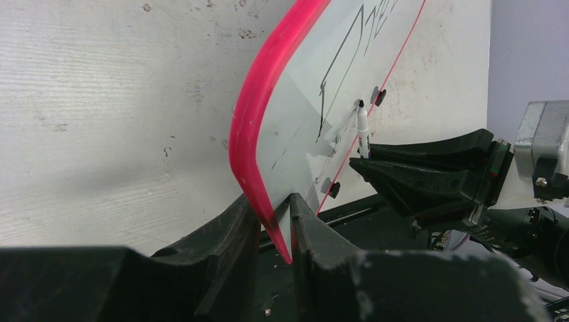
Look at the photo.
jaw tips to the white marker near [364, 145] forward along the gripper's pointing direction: 11.8 centimetres
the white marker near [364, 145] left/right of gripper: Right
